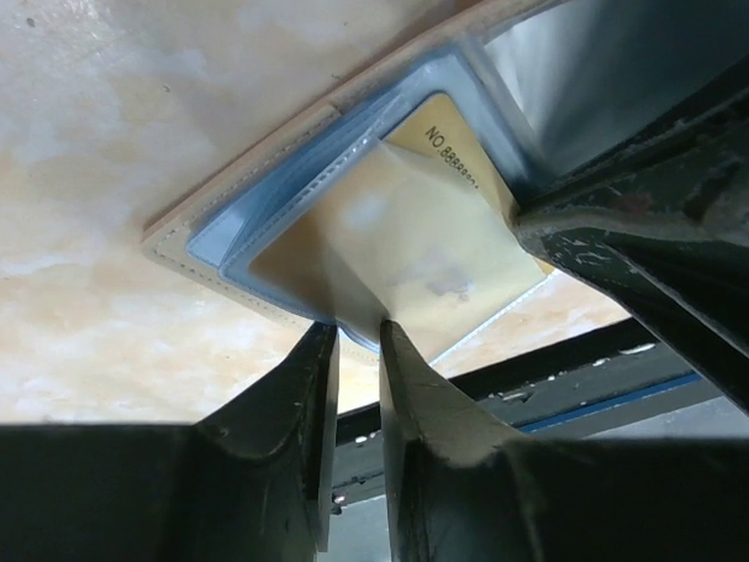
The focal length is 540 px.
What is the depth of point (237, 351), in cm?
18.2
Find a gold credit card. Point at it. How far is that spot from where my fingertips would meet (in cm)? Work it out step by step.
Where the fingertips would meet: at (356, 335), depth ≈ 14.9 cm
Gold credit card: at (400, 250), depth ≈ 12.7 cm
Forward = object depth - fingertip depth = 12.7 - 14.9 = -2.2 cm
Right of the fingertips ≈ 1.0 cm
Down from the fingertips ≈ -2.3 cm
Straight-line distance = √(forward² + right² + down²) = √((-2.2)² + 1.0² + (-2.3)²) = 3.3 cm
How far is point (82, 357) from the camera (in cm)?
16.7
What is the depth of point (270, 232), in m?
0.115
